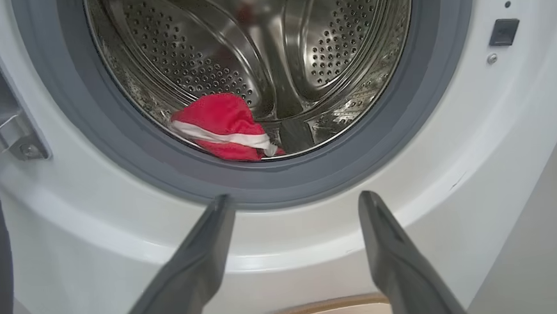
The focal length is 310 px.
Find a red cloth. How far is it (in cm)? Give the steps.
Location: (224, 125)
Opposite edges: (190, 104), (275, 154)
Span in the image = √((275 − 190)² + (154 − 104)²) = 99 px
Physical span ≈ 11.3 cm
Distance from the camera = focal length × physical span ÷ span in the image = 310 × 11.3 ÷ 99 = 35.4 cm
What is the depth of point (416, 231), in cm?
37.4
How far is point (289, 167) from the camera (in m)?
0.361
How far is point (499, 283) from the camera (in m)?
0.608
